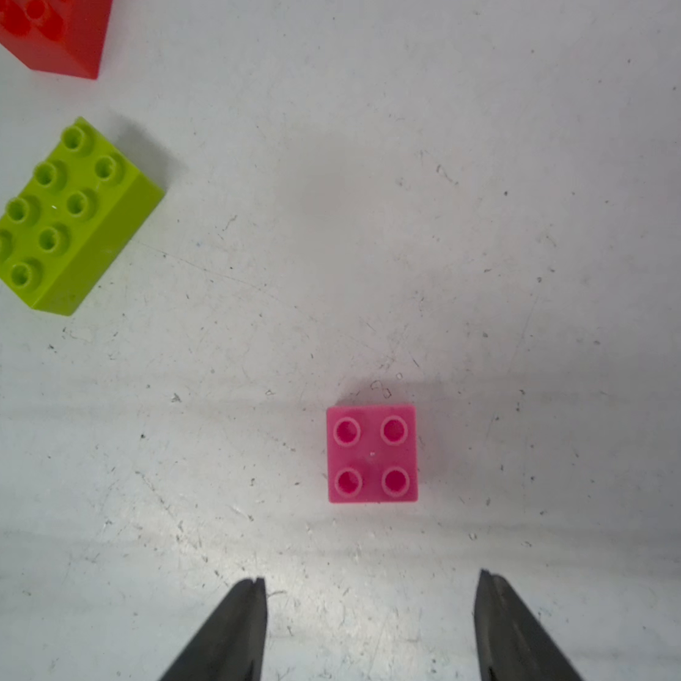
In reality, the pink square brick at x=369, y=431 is 3.1 cm wide.
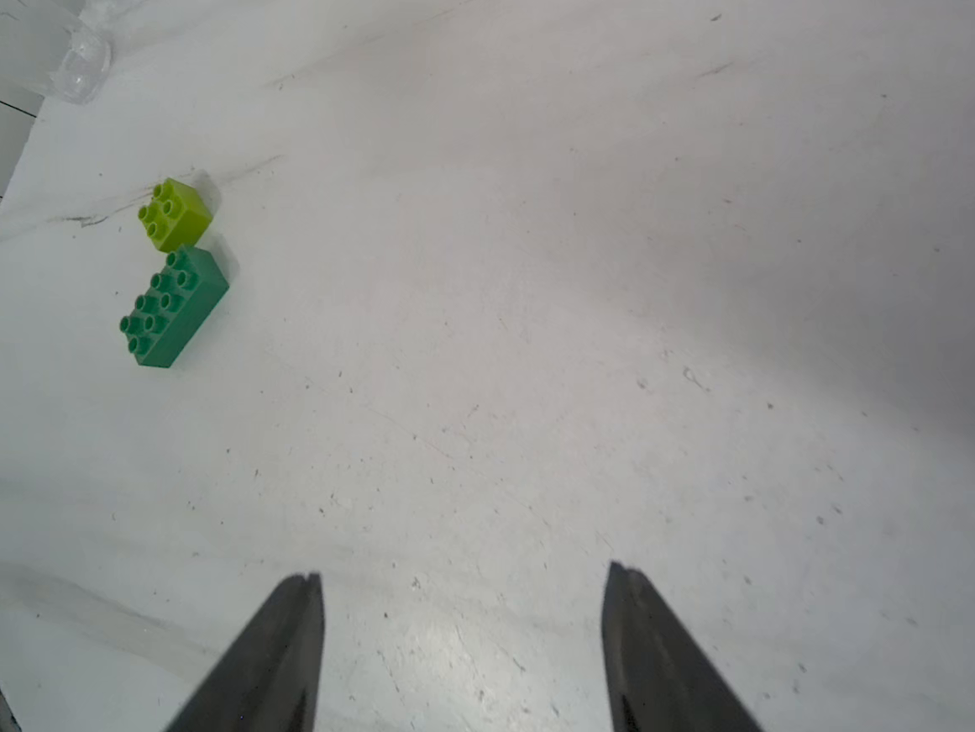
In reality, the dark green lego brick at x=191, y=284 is 3.6 cm wide.
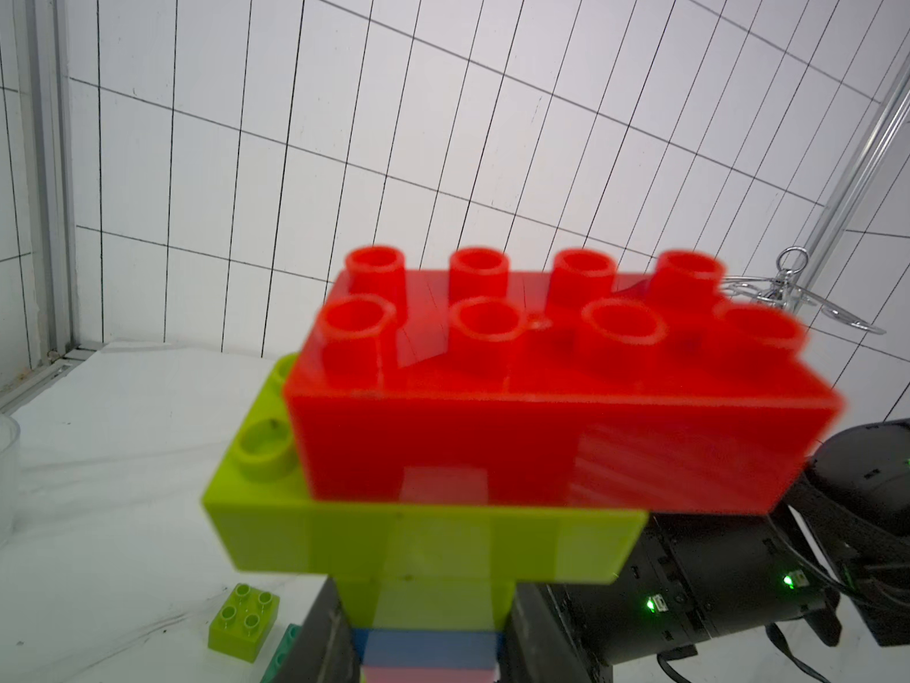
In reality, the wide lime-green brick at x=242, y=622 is 3.2 cm wide.
